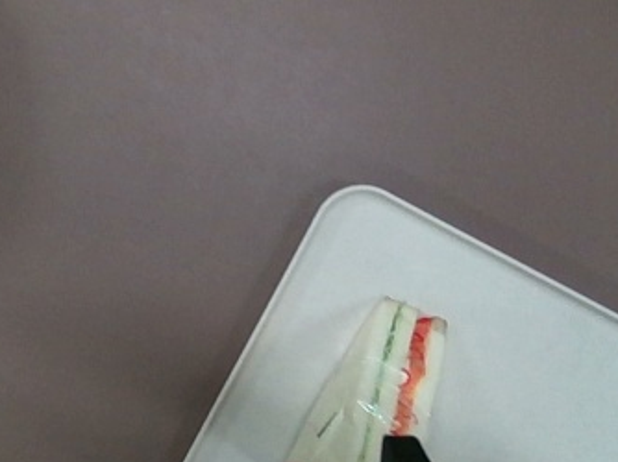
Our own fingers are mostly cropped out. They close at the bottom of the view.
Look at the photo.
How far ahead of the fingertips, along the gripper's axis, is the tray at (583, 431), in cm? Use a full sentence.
Moving straight along its axis, the tool tip reaches the level of the tray at (583, 431) after 30.4 centimeters.
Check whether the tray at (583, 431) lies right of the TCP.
yes
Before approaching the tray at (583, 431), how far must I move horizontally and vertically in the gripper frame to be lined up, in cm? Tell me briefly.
Go 25.7 centimeters to the right and 14.9 centimeters down.
